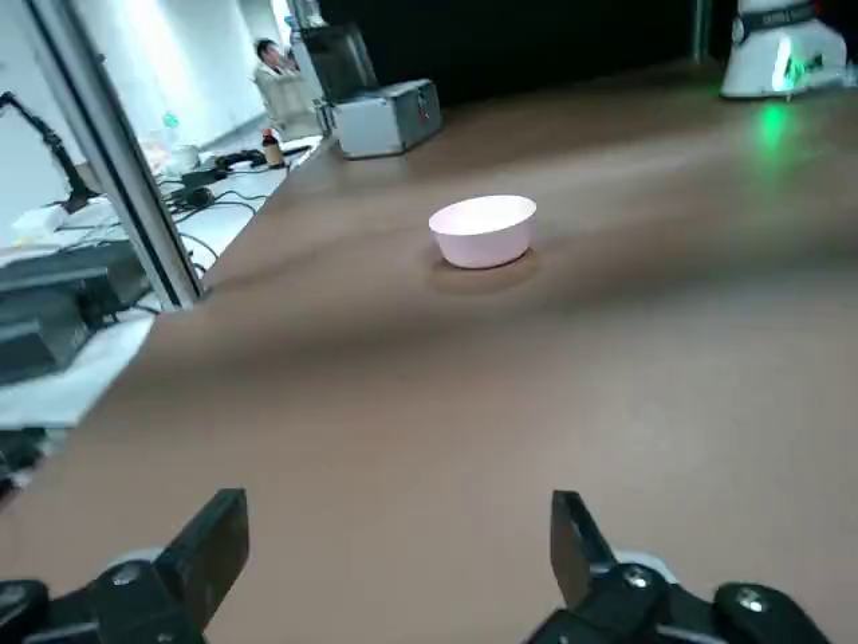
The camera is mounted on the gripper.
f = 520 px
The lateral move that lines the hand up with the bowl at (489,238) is 6.2 cm right.
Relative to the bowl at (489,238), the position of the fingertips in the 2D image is lower.
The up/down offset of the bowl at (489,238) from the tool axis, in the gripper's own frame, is 9.5 cm up.
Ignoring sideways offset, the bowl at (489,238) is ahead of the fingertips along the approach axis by 39.6 cm.
